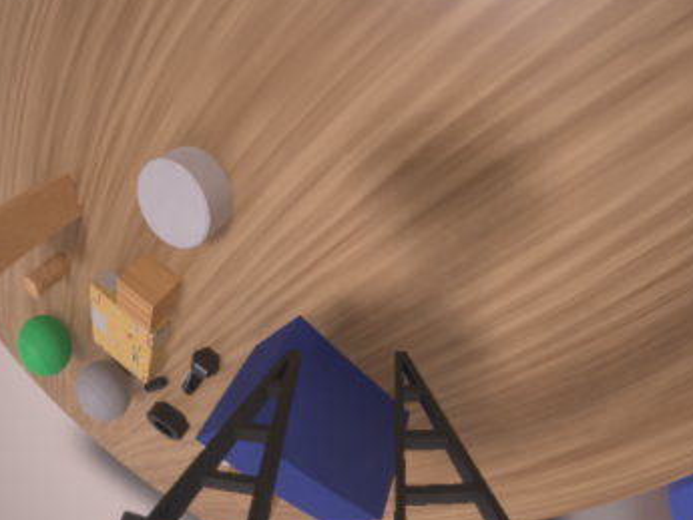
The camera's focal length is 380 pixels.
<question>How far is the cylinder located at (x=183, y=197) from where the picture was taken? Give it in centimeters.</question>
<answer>16.0 centimeters</answer>
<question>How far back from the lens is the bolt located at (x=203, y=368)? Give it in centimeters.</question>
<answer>24.0 centimeters</answer>
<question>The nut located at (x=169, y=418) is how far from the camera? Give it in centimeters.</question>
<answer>32.8 centimeters</answer>
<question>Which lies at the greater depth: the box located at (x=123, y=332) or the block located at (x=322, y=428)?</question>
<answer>the box</answer>
